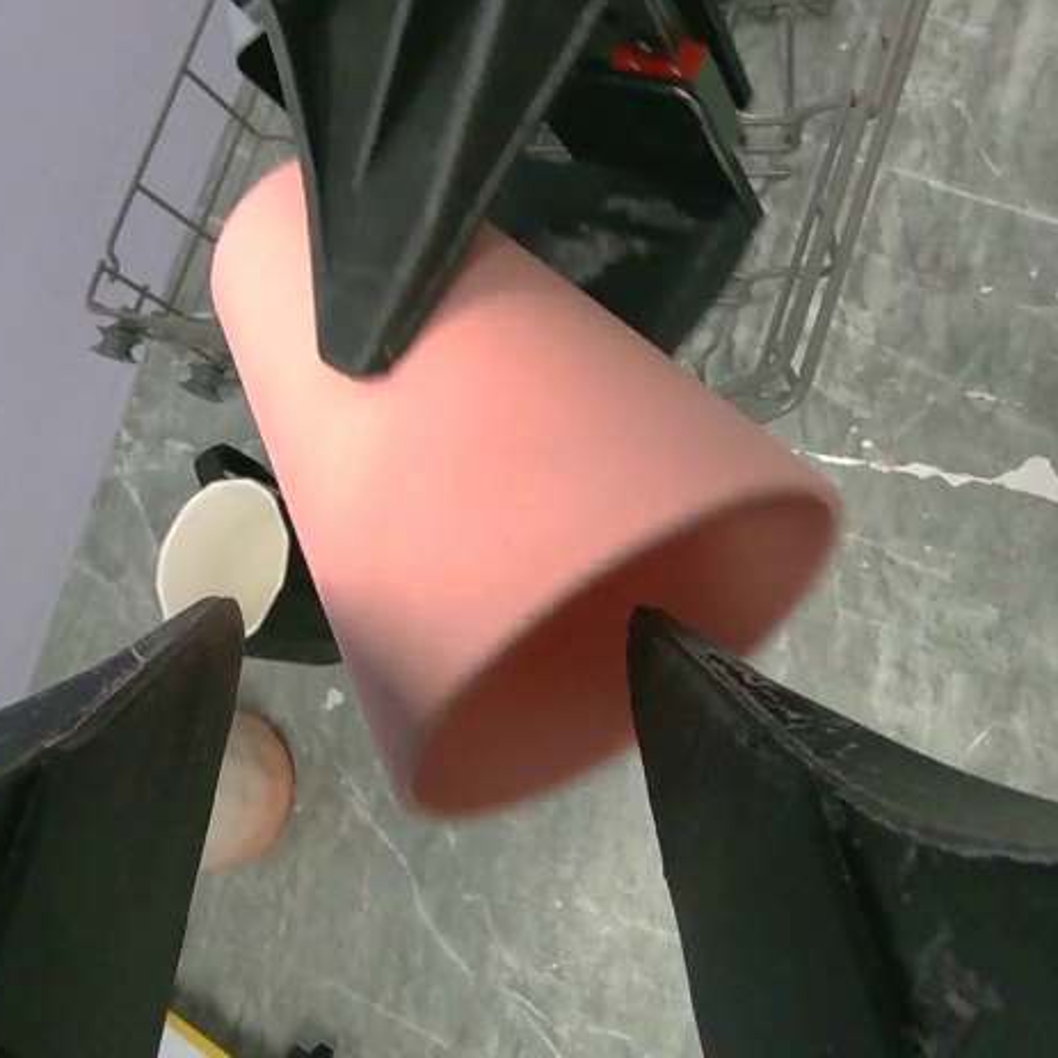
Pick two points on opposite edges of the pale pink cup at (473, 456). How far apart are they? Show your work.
Actual size ≈ 7.1 cm
Edge pixels: (296, 524), (689, 374)
Size in the image = √((689 − 296)² + (524 − 374)²) = 421 px
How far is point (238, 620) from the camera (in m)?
0.145
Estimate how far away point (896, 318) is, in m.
0.397
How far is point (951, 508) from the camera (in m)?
0.367
